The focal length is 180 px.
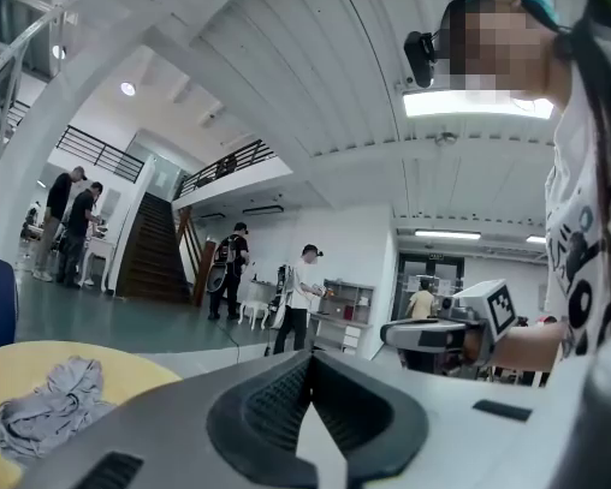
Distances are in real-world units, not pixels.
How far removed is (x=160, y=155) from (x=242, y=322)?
777.4 centimetres

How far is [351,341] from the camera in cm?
229.7

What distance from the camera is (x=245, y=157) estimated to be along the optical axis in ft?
12.647

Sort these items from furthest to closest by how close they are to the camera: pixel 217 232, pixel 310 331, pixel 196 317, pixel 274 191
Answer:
pixel 217 232 → pixel 274 191 → pixel 310 331 → pixel 196 317

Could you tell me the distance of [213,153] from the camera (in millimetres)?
6823

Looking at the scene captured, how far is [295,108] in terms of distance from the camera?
70.86 inches

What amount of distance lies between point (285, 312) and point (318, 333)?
3.448 feet

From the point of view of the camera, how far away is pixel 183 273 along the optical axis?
3.629 meters

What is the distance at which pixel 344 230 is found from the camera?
333.8cm

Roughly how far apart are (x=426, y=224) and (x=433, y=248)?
1.482m

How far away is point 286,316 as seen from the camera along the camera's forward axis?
7.564ft

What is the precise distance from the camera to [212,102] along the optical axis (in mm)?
5014

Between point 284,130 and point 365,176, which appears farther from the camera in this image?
point 365,176

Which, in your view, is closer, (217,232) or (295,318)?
(295,318)

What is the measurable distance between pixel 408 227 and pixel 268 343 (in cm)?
347.1

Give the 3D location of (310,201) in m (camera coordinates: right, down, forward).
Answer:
(0.112, -0.917, 3.786)

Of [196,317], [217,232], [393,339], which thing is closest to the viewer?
[393,339]

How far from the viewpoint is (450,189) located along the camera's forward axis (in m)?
2.317

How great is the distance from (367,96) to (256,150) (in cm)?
278.8

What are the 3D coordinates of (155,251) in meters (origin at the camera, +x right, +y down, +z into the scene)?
(-3.392, 0.105, 3.439)

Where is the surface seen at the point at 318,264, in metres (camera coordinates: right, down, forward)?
(0.238, 0.385, 3.391)

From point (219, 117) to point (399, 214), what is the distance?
679.1cm

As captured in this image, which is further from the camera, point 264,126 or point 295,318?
point 295,318
